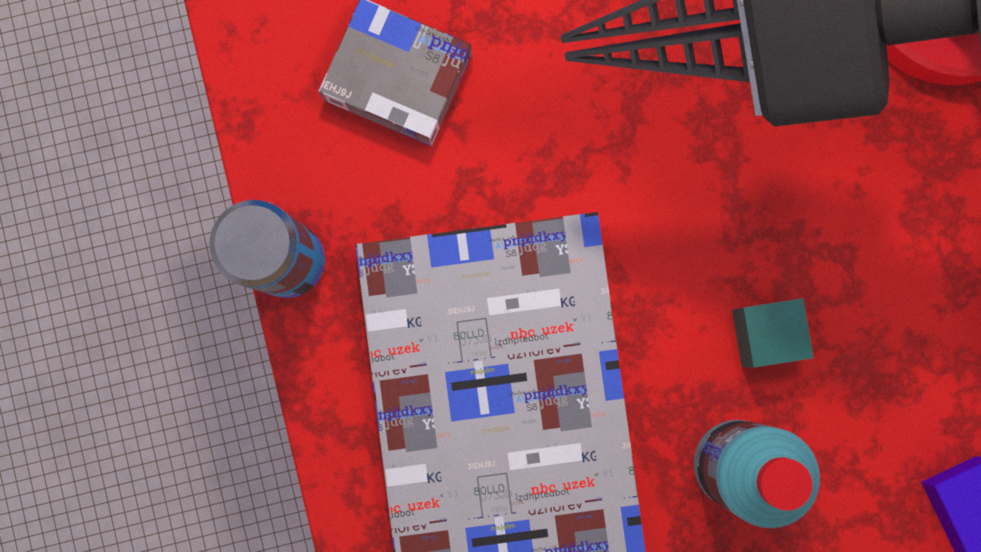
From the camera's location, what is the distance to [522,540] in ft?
2.760

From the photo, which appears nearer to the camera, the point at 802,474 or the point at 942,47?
the point at 802,474

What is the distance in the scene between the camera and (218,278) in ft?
4.997

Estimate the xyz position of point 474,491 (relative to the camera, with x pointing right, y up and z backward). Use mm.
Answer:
(-11, -147, -844)

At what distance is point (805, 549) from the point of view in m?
0.862

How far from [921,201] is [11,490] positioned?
1134 millimetres

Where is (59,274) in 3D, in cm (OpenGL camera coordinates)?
(-53.2, 0.2, -152.4)

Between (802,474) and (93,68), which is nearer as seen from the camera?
(802,474)

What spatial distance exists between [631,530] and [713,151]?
272mm

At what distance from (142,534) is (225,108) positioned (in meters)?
0.790

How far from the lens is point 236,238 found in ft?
2.437

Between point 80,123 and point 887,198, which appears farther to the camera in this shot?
point 80,123

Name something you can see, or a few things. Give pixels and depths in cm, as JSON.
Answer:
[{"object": "cube", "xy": [772, 333], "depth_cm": 83.2}, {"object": "box", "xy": [395, 71], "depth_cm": 85.5}]

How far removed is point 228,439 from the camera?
151.0 cm

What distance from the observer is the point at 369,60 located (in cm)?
85.5

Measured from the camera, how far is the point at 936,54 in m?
0.851

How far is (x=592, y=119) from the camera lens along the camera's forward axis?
2.898 feet

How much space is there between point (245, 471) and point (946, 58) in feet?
3.210
